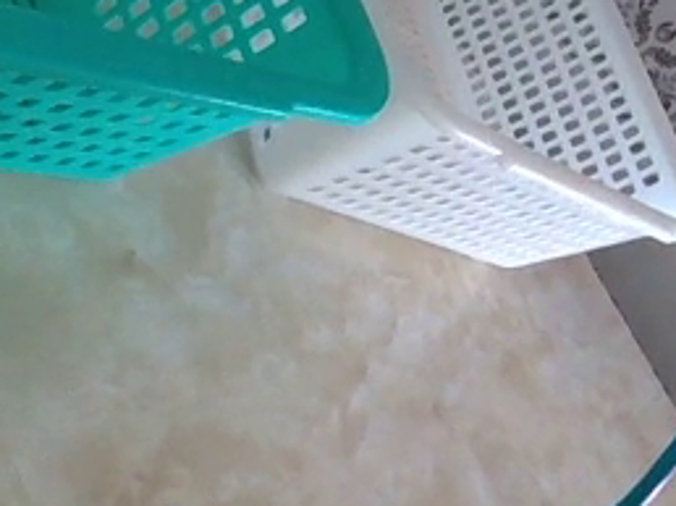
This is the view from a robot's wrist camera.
**Question:** i need the depth for the spot at (441, 1)
Roughly is fine.
**Answer:** about 0.66 m

**Question:** What is the depth value of the teal basket at pixel (155, 127)? Roughly is fine.
**Answer:** about 0.32 m

**Question:** What's the distance to the spot at (627, 114) from the camera position? Roughly is fine.
**Answer:** about 0.57 m

